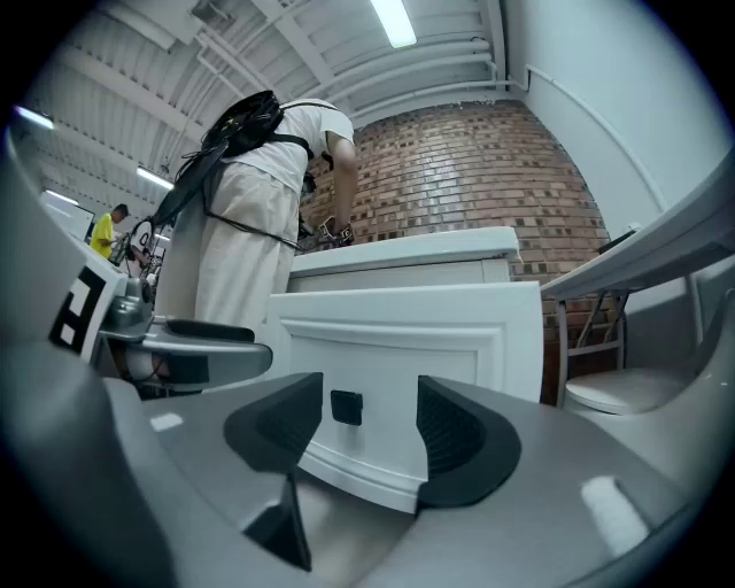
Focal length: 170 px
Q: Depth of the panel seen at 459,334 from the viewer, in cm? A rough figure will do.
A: 11 centimeters
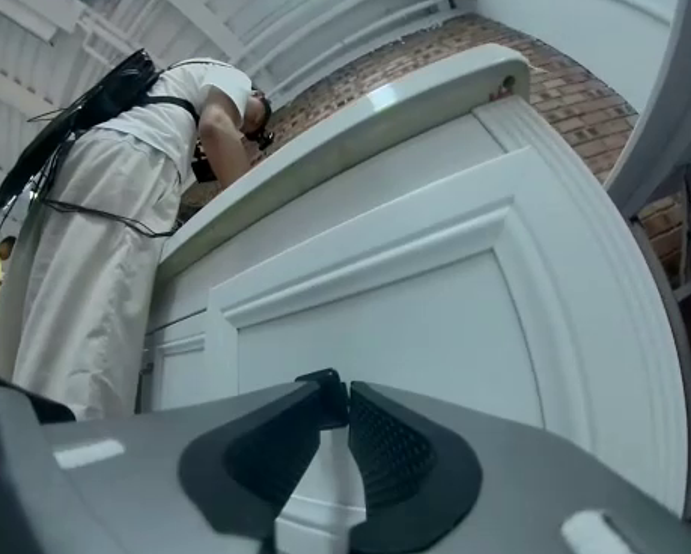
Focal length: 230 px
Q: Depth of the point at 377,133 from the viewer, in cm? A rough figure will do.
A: 18 centimeters
